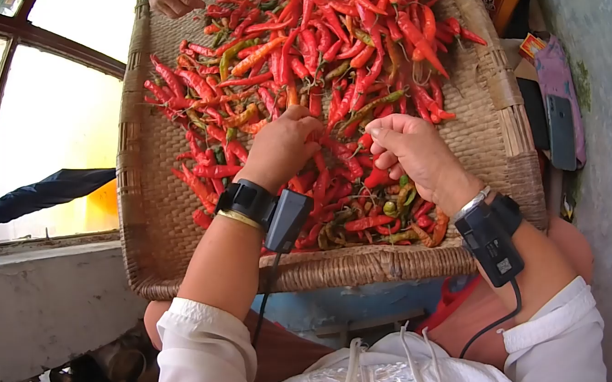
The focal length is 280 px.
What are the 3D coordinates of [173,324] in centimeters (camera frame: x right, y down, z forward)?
(-13.4, 13.2, 23.8)

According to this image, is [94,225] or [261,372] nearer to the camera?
[261,372]

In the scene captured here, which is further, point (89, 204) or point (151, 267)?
point (89, 204)

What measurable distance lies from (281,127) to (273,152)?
35 millimetres

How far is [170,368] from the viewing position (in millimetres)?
205

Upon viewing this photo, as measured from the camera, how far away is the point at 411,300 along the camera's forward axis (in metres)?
0.648

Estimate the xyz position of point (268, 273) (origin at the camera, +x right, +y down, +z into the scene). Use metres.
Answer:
(-0.043, 0.095, 0.316)

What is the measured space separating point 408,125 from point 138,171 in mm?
392

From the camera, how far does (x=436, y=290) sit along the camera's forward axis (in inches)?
25.31

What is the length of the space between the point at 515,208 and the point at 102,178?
919mm

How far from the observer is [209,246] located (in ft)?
0.934

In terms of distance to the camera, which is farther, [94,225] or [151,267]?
[94,225]

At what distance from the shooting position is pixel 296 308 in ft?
2.397

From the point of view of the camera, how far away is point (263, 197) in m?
0.310

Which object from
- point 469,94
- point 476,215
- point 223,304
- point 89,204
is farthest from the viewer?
point 89,204

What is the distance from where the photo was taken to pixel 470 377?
0.622ft

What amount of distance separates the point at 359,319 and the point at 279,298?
9.09 inches

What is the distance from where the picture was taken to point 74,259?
1.642 feet

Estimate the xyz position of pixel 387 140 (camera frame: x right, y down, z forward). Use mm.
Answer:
(84, -53, 280)

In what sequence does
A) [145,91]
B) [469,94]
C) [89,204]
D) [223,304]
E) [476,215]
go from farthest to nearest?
[89,204], [145,91], [469,94], [223,304], [476,215]

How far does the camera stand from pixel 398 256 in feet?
0.964

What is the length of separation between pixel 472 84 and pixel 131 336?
98.5cm

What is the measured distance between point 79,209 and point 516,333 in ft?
3.748
